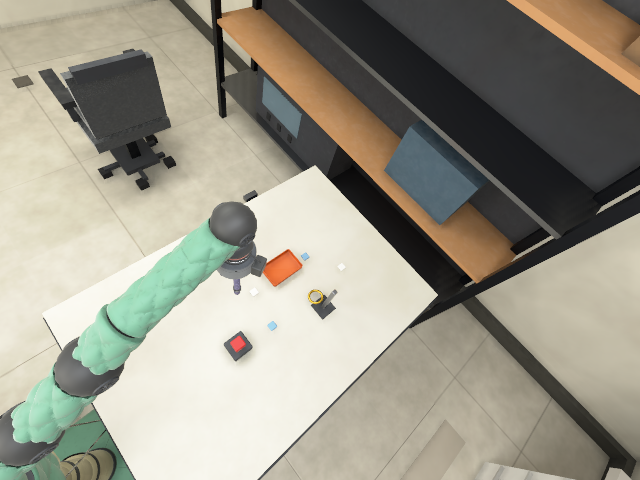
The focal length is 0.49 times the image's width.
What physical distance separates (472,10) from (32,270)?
2848mm

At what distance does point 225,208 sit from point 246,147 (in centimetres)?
255.8

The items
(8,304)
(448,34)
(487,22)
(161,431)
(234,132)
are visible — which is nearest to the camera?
(161,431)

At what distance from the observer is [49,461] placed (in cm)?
91.0

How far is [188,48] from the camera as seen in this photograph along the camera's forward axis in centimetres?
334.3

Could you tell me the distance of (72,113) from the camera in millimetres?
1960

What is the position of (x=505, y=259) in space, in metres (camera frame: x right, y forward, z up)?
(1.025, 1.789, -0.108)

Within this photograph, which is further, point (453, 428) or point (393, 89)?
point (453, 428)

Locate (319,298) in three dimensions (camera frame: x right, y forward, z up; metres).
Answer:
(-0.002, 1.591, -0.287)

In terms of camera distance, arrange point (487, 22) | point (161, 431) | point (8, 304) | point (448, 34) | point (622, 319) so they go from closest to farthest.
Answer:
point (161, 431), point (487, 22), point (448, 34), point (622, 319), point (8, 304)

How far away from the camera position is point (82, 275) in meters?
2.113

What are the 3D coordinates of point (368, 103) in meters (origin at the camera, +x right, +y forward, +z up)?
(0.317, 2.117, 0.893)

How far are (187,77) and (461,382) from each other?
11.706ft

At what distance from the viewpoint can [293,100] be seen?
216.9 centimetres

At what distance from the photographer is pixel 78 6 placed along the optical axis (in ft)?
10.454

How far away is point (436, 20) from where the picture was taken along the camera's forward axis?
1548 mm

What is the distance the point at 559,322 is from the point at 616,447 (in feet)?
3.311

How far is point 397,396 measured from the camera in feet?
7.139

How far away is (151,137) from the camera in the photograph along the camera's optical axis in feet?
8.762

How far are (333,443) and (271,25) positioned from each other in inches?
112.23

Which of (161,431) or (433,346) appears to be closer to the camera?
(161,431)

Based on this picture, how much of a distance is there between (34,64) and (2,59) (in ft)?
0.783

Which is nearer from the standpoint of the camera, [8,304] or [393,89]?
[393,89]
